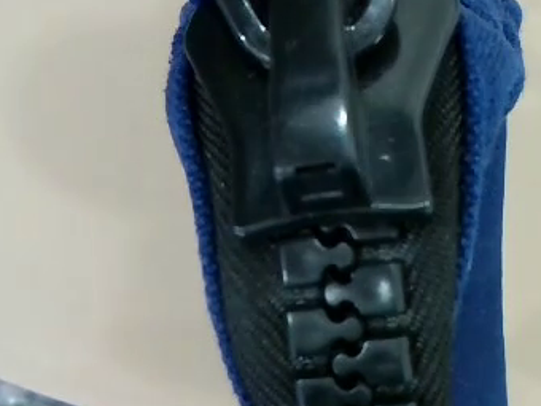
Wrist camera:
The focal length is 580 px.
The point at <215, 400> closer than 20 centimeters to the lens?
A. No
B. Yes
Answer: A.
Is the gap between the camera and the point at <436, 306> smaller than 3 centimeters?
A. No
B. Yes
Answer: A.
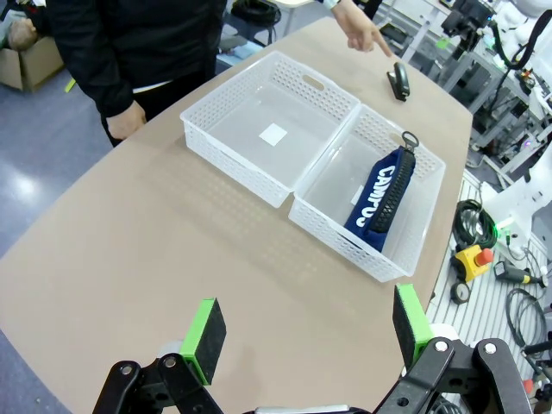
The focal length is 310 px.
The point at <128, 33> closer than 20 centimeters to the lens?
A. Yes
B. No
Answer: B.
Is the gap between the camera and the point at <286, 202> smaller than 100 centimeters?
A. Yes
B. No
Answer: A.
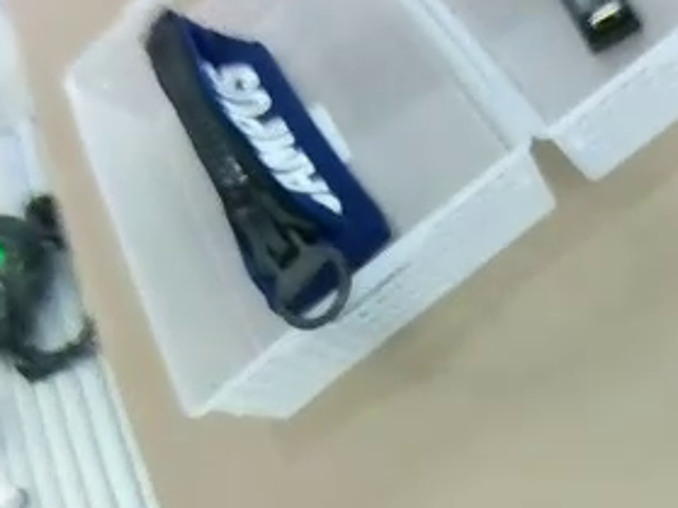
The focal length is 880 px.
The point at <37, 368> closer than 50 centimeters to the lens?
A. Yes
B. No
Answer: B.
Is the gap between the camera and the point at <368, 409> smaller than 80 centimeters?
A. Yes
B. No
Answer: A.
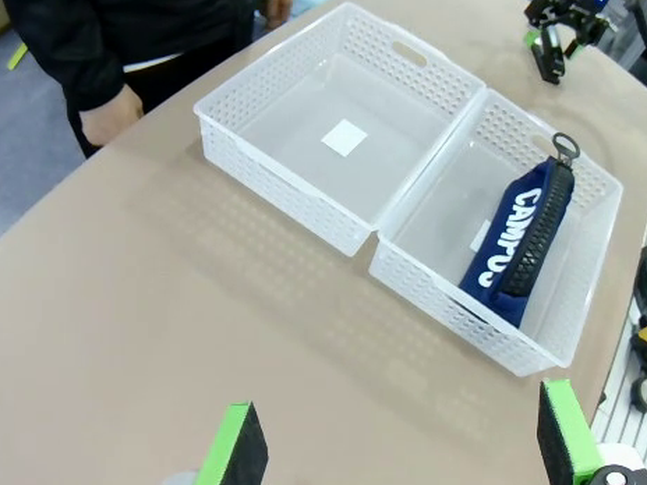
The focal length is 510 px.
The point at <335, 392> closer than 20 centimeters to the lens?
A. No
B. Yes
Answer: A.
Is the gap between the camera and the point at <290, 140> smaller than 30 centimeters?
A. No
B. Yes
Answer: A.
